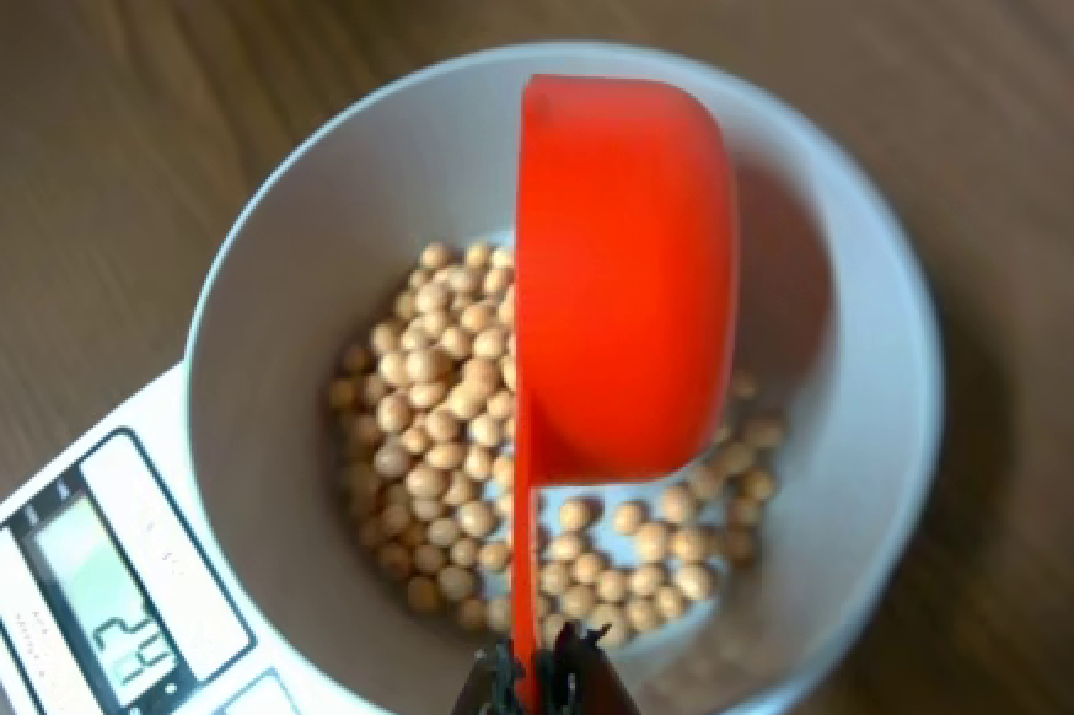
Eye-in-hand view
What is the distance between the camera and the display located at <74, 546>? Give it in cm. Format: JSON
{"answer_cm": 19.8}
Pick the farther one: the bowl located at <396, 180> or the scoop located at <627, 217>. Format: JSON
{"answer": "bowl"}
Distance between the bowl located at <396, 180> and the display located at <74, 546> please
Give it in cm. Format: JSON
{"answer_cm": 12.4}
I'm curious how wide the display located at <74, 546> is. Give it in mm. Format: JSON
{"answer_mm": 18}
